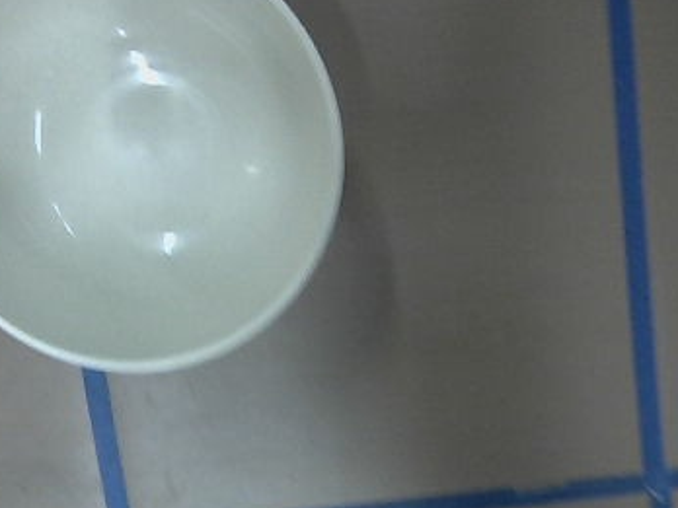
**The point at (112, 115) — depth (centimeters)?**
37.5 centimeters from the camera.

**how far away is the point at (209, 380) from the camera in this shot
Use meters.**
Around 0.395 meters.

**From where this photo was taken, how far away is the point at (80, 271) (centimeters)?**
About 36.2 centimeters.

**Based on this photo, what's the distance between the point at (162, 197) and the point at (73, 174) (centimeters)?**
That's roughly 3.8 centimeters.

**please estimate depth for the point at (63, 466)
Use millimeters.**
It's roughly 396 millimeters from the lens.

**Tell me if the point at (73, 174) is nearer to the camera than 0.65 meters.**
Yes.

